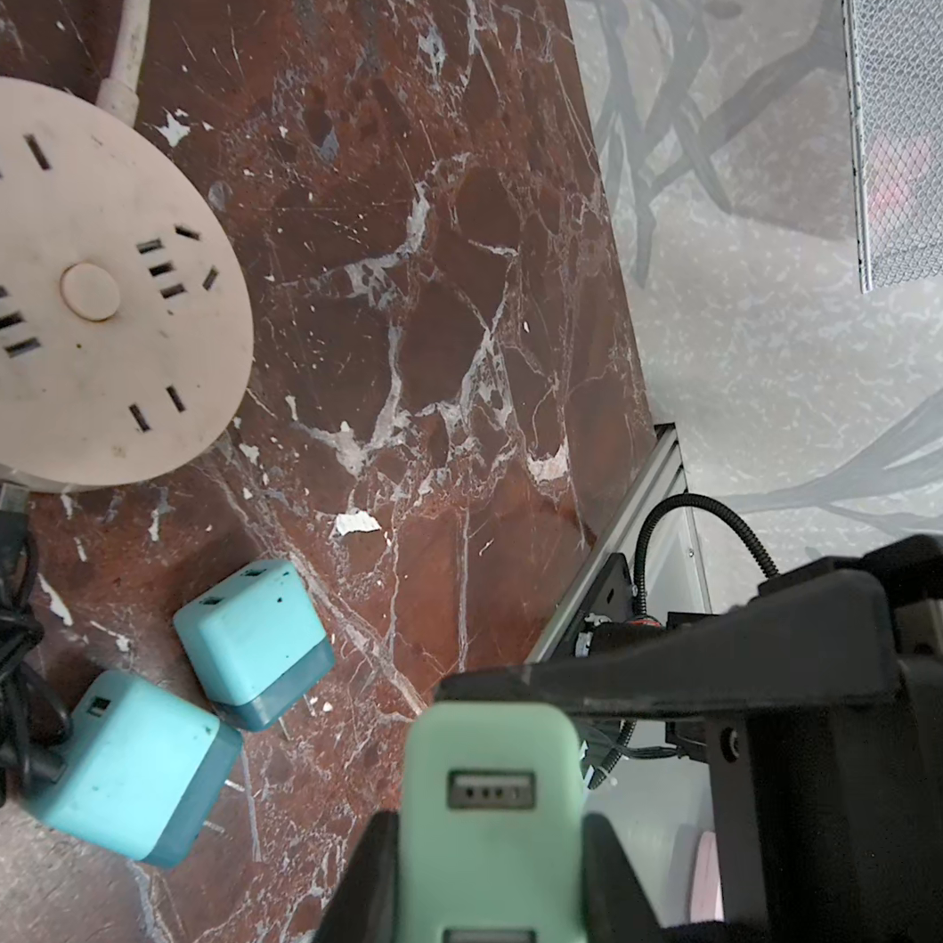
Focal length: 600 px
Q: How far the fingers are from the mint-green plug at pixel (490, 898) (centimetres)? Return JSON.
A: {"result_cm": 1.5}
